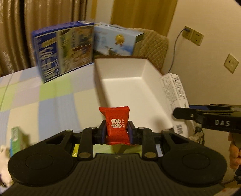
Determine whether the red packet at (116, 125) or the spot at (83, 60) is closer to the camera.
A: the red packet at (116, 125)
B: the spot at (83, 60)
=> A
Determine whether the spot at (109, 8) or the spot at (191, 122) is closer to the camera.
A: the spot at (191, 122)
B: the spot at (109, 8)
=> A
Determine whether the spot at (108, 78) or the spot at (167, 68) is closer to the camera.
A: the spot at (108, 78)
B: the spot at (167, 68)
=> A
Determine whether the spot at (158, 35) or the spot at (44, 122) is closer to the camera.
A: the spot at (44, 122)
B: the spot at (158, 35)
=> A
